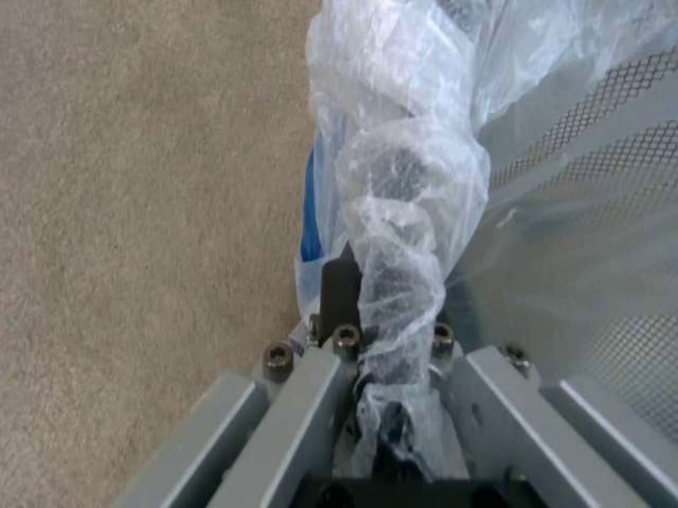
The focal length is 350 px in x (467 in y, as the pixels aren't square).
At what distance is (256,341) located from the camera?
1.203ft

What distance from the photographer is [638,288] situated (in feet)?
0.664

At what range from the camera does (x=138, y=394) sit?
1.117 ft

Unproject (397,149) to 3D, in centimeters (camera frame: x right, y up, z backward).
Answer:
(1.8, 2.4, -10.2)

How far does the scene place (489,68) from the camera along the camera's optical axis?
0.394 feet

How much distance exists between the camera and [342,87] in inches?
4.83

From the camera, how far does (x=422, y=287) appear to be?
101 millimetres

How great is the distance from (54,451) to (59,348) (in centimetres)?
7.3

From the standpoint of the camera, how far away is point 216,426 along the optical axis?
7.3 cm

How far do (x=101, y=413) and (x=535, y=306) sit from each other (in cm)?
39.7

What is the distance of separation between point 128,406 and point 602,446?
384mm

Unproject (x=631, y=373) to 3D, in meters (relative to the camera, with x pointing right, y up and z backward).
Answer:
(0.175, -0.052, -0.202)

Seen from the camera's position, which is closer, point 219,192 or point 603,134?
point 603,134

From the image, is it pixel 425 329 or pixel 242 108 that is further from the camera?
pixel 242 108

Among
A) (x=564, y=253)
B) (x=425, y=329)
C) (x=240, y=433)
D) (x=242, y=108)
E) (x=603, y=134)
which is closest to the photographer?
(x=240, y=433)

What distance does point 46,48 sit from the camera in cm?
35.7

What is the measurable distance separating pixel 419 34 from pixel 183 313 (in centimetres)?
32.3

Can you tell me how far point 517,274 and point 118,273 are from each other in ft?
1.203

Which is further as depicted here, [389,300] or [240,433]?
[389,300]

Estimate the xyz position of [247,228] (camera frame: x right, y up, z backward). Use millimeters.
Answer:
(-98, 23, -372)

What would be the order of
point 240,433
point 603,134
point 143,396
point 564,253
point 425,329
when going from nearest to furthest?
point 240,433
point 425,329
point 603,134
point 564,253
point 143,396

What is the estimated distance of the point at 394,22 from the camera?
0.107 meters

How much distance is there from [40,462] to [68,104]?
0.881ft
